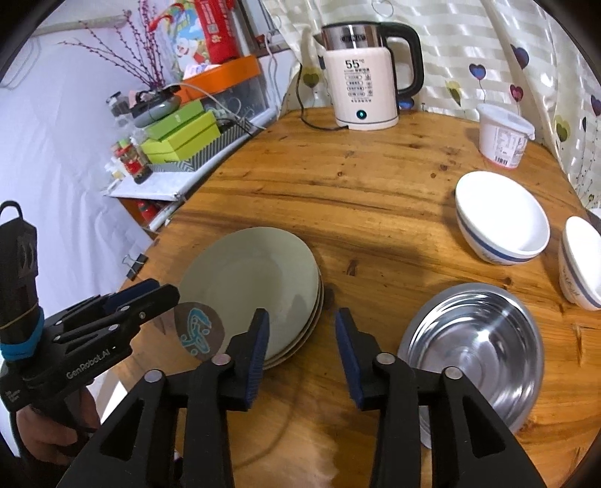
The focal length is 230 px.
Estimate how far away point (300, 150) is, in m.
0.41
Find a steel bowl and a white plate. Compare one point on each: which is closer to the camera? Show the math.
Steel bowl: pixel (474, 327), depth: about 14.5 cm
White plate: pixel (255, 268), depth: about 22.8 cm
Compare the depths: 14.5 < 22.8
Closer to the camera: steel bowl
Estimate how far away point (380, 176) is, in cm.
30.6
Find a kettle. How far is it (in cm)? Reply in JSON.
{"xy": [366, 78], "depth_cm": 32.3}
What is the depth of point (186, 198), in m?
0.50
